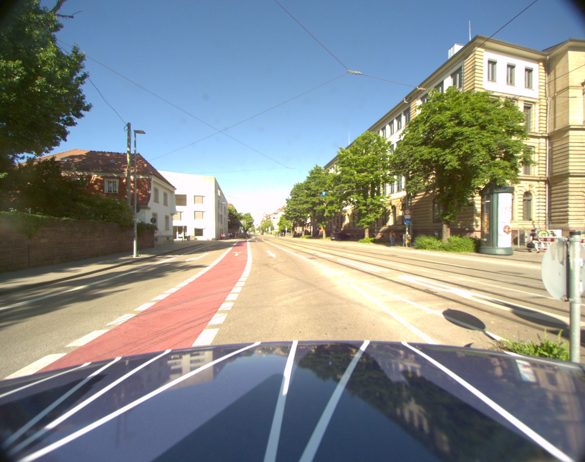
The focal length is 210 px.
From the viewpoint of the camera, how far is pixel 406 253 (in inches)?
613

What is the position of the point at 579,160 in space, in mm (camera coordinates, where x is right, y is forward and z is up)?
(27428, 19930, 6694)

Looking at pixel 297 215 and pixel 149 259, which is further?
pixel 297 215

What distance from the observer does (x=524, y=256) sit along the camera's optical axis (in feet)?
43.4

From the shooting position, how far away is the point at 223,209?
60.8 m

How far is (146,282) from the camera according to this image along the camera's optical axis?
7921 mm

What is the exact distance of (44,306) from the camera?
553 cm

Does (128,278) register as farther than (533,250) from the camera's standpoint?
No

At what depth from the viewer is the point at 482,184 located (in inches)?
640

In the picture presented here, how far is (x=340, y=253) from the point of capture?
1581 cm

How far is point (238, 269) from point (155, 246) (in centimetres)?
1930

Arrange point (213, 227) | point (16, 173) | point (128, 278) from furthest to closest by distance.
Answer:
point (213, 227) → point (16, 173) → point (128, 278)

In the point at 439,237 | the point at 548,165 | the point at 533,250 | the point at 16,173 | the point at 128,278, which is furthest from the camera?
the point at 548,165

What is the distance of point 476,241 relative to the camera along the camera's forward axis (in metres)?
16.0

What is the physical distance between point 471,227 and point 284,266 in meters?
20.1

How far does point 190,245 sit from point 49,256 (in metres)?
16.3

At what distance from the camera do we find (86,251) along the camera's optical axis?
13.3m

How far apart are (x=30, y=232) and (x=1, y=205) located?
442cm

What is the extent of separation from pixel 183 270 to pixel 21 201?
10101 mm

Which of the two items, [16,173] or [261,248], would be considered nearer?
[16,173]

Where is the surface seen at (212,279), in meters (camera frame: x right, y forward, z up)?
(-3.05, 8.13, -1.85)

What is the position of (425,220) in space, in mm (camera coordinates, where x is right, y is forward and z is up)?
(16139, 25297, 1270)

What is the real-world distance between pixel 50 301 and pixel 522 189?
34164 millimetres
